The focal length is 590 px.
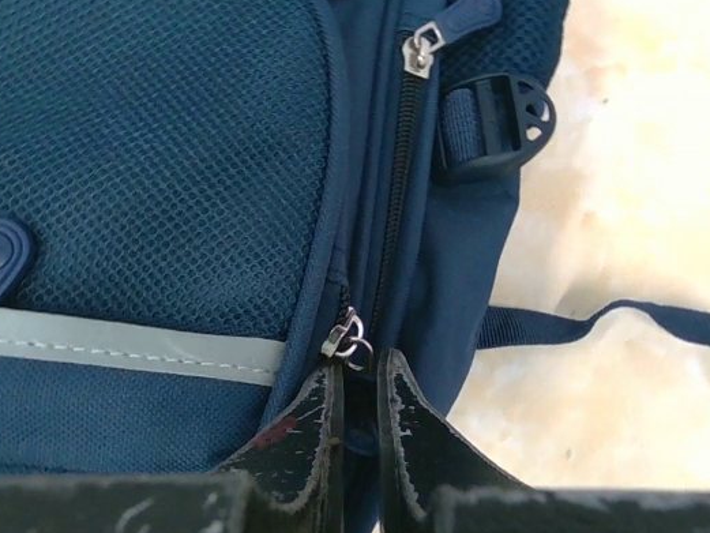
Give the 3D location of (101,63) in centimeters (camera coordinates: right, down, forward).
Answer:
(-5.5, -4.4, 13.1)

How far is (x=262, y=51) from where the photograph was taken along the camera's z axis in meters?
0.135

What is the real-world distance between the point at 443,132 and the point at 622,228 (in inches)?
4.36

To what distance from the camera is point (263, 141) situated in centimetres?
13.0

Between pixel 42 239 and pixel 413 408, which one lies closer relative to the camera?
pixel 413 408

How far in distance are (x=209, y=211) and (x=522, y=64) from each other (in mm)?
106

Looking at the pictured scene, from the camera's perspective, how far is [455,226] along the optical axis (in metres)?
0.171

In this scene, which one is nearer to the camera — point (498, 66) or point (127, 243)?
point (127, 243)

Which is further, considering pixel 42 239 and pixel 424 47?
pixel 424 47

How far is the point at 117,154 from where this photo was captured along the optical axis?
127mm

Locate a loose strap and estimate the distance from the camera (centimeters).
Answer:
[691, 325], 22.7 centimeters

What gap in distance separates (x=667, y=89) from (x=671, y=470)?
15.6 cm

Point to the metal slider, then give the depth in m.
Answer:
[349,338], 0.132 m

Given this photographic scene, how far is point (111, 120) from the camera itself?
12.9 cm

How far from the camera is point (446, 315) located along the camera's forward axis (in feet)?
0.546

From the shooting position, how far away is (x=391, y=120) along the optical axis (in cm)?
15.8

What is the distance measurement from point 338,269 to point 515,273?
4.76 inches

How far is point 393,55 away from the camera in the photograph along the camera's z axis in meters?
0.161

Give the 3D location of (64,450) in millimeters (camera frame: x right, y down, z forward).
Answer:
(-59, 37, 121)
